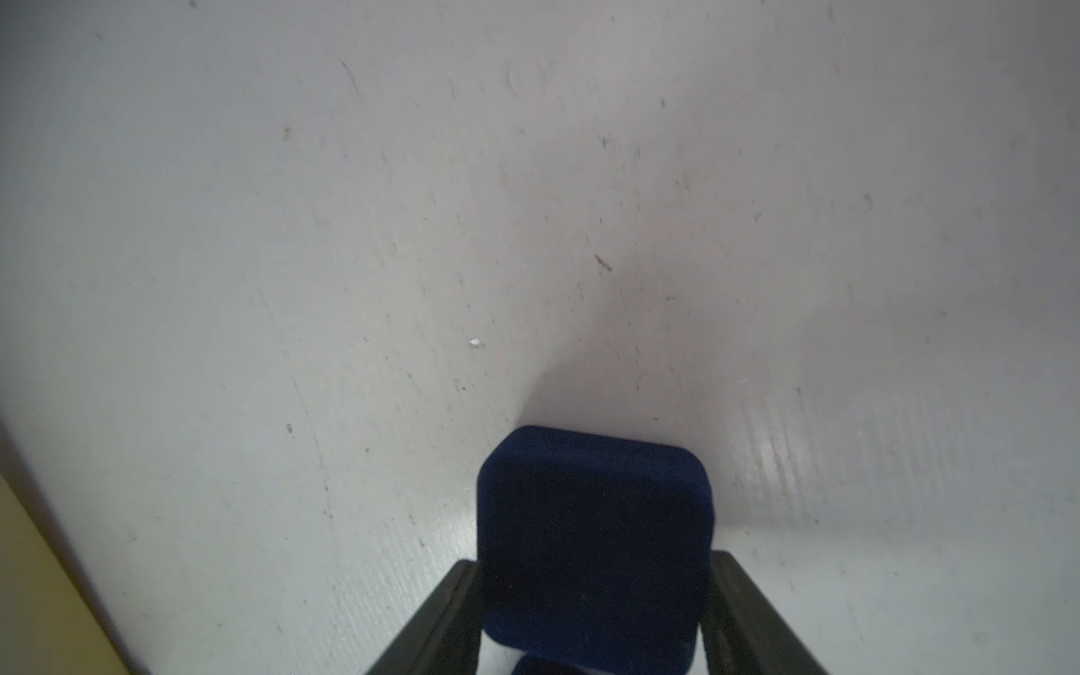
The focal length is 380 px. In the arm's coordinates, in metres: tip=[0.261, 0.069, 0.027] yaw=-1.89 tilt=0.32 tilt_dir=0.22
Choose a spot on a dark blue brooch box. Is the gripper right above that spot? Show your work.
Dark blue brooch box: at (594, 544)
Going straight down, the gripper lands at: (587, 570)
Offset right in the image ~ 0.002 m
Offset up in the image ~ 0.010 m
Image right, in the arm's axes = (cos(yaw), sin(yaw)) = (cos(-1.89), sin(-1.89)) = (-0.314, -0.949)
Image up, in the arm's axes = (-sin(yaw), cos(yaw)) = (0.949, -0.314)
Move = offset right * image right + offset up * image up = 0.002 * (-0.314, -0.949) + 0.010 * (0.949, -0.314) = (0.009, -0.005) m
New position = tip + move = (0.261, 0.069) + (0.009, -0.005) = (0.270, 0.064) m
Length of the move = sqrt(0.009**2 + (-0.005)**2) = 0.010 m
Lined up (within 0.02 m)? 0.010 < 0.02, so yes
